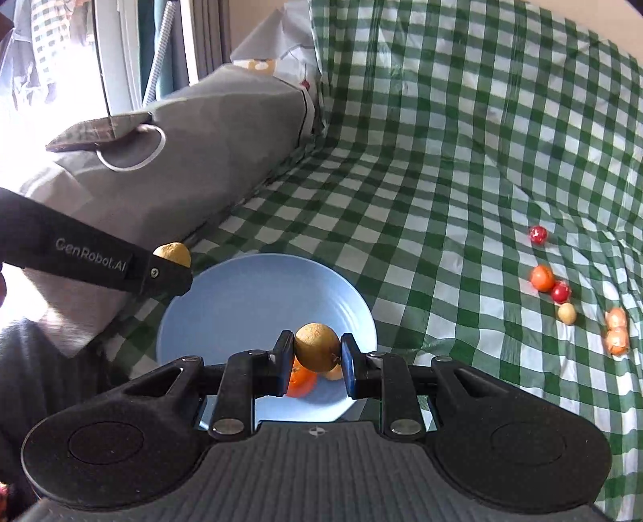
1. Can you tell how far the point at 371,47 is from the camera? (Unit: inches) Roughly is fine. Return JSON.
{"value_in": 19}
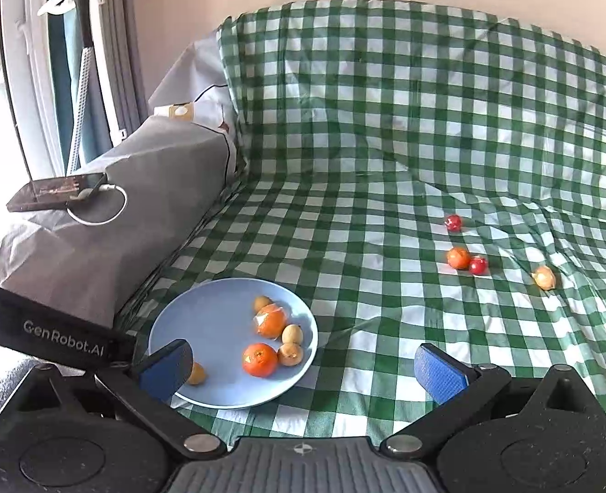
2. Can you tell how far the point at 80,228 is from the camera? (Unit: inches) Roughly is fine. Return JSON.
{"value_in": 14}
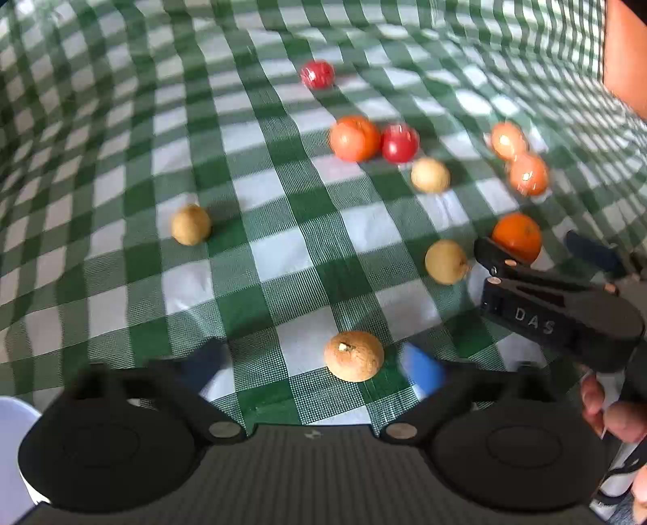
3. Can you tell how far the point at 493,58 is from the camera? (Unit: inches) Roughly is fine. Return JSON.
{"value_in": 12}
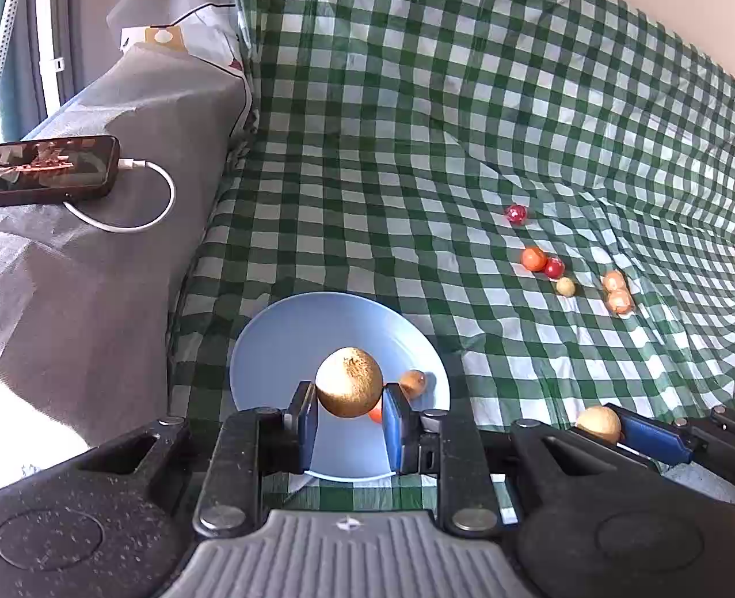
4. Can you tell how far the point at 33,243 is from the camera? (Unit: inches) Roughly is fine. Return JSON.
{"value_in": 9}
